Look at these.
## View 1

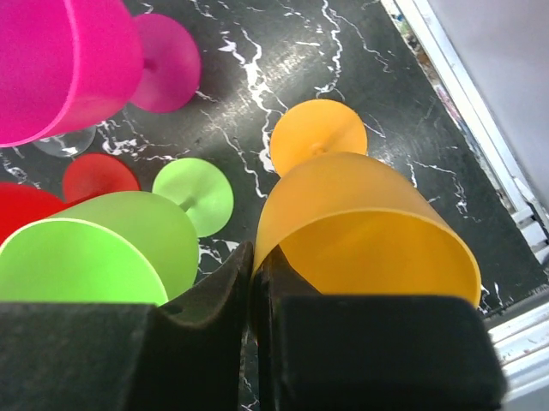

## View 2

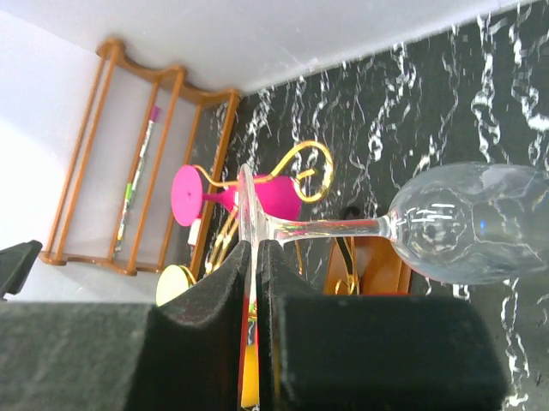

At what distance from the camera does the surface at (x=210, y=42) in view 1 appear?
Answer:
10.4 inches
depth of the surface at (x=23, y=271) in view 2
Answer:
17.3 inches
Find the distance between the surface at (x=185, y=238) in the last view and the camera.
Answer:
35.2 inches
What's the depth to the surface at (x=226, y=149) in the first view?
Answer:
11.4 inches
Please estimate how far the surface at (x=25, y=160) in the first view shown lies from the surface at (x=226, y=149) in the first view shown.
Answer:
7.4 inches
